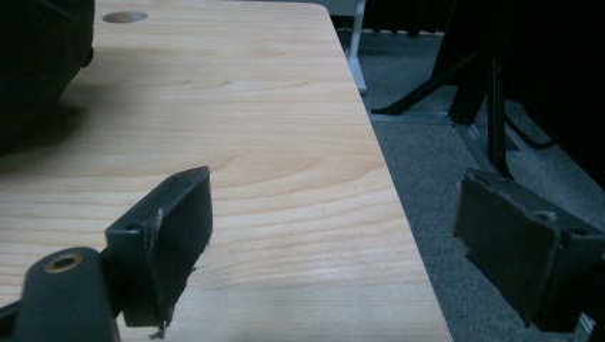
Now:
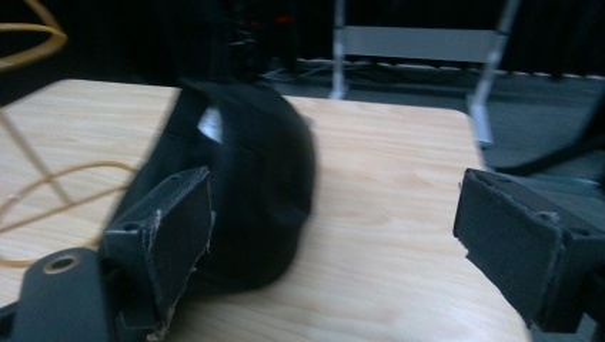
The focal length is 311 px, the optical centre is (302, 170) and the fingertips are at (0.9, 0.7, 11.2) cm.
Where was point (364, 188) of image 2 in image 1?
[204, 61]
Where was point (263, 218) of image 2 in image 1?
out of view
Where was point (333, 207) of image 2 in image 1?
[160, 79]
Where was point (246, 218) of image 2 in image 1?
out of view
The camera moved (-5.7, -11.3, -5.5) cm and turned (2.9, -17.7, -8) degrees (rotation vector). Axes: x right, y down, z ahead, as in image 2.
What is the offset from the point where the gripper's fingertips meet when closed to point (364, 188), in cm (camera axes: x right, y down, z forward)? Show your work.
Same point in image 1: (204, 61)
Lens distortion: small
Corrected for the turn = (204, 61) rotated by (-2.9, 17.7, 8) degrees = (318, 77)
Shift in y = 77 − 188 = -111 px
Pixels from centre = 77 − 170 = -93 px
Depth = (focal length × move down − pixels from centre × move ahead) ÷ shift = (311 × (-11.3) − (-93) × (-5.5)) ÷ (-111) = (-3514.3 − 511.5) ÷ (-111) = -4025.8 ÷ (-111) = 36.3 cm
Right of the camera = (x − centre x) × depth ÷ focal length = (364 − 302) × 36.3 ÷ 311 = 7.2 cm
Down from the camera = (y − centre y) × depth ÷ focal length = (188 − 170) × 36.3 ÷ 311 = 2.1 cm
From the fingertips = (right, down, depth) − fingertips = (7.2, 2.1, 36.3) − (0.9, 0.7, 11.2) = (6.3, 1.4, 25.1) cm
Between the fingers? no
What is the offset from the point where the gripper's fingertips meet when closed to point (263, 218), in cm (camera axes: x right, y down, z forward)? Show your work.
Same point in image 1: out of view, so can't triangulate
Estimated depth ≈ 20.3 cm
Right of the camera = (x − centre x) × depth ÷ focal length = (263 − 302) × 20.3 ÷ 311 = -2.5 cm
Down from the camera = (y − centre y) × depth ÷ focal length = (218 − 170) × 20.3 ÷ 311 = 3.1 cm
From the fingertips = (right, down, depth) − fingertips = (-2.5, 3.1, 20.3) − (0.9, 0.7, 11.2) = (-3.4, 2.4, 9.1) cm
Between the fingers? no
